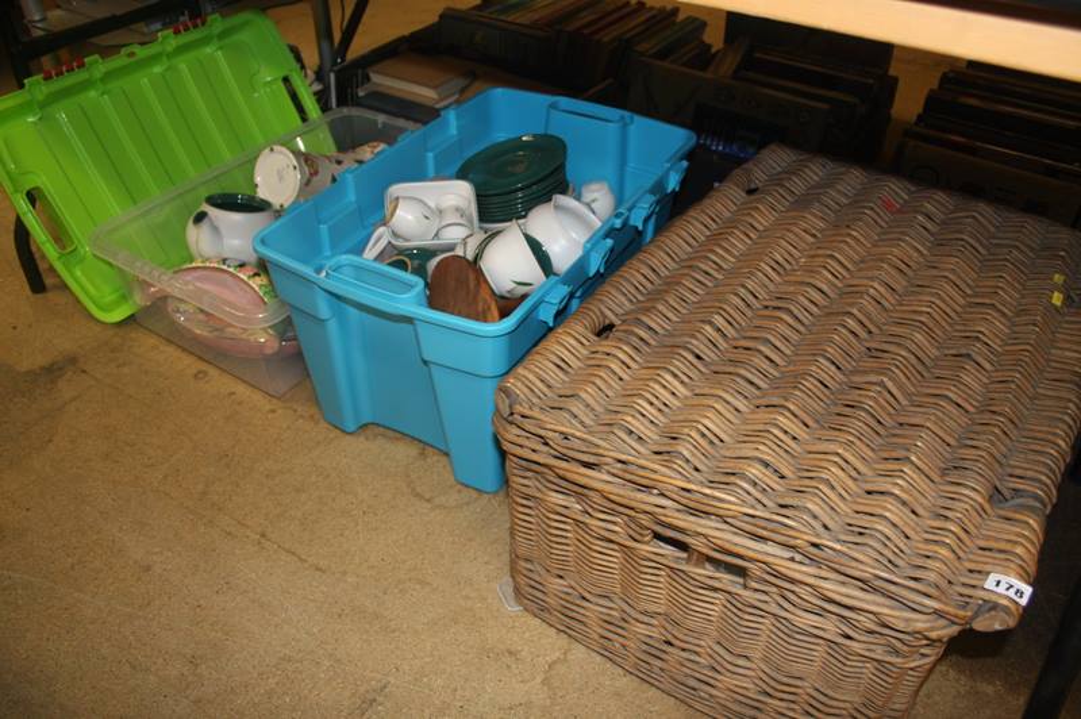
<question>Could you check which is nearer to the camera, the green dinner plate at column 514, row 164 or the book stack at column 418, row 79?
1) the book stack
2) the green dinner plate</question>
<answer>2</answer>
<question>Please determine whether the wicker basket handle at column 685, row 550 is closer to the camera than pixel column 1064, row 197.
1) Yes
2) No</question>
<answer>1</answer>
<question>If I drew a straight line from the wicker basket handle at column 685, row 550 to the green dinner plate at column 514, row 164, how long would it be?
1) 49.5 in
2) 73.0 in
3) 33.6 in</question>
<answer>3</answer>
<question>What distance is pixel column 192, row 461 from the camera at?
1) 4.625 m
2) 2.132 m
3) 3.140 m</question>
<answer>2</answer>
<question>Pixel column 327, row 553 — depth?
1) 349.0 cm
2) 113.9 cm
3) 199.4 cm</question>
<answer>3</answer>
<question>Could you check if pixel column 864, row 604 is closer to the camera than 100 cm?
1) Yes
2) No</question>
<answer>2</answer>
